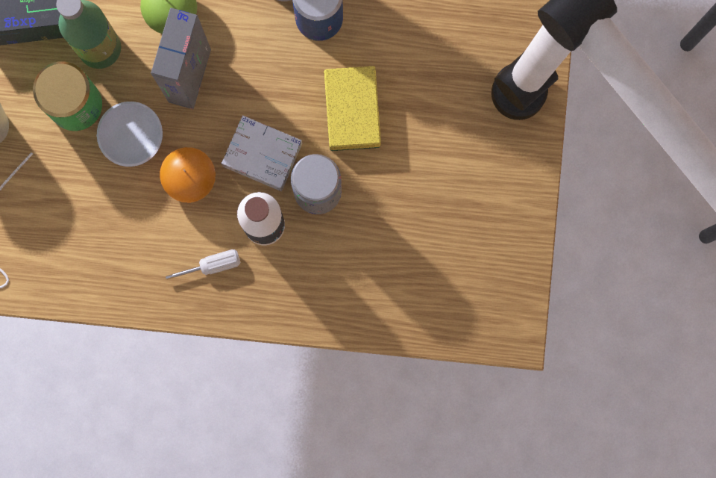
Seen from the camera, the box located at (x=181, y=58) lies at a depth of 190 cm.
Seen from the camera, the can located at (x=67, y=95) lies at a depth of 198 cm.
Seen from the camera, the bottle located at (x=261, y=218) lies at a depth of 190 cm.
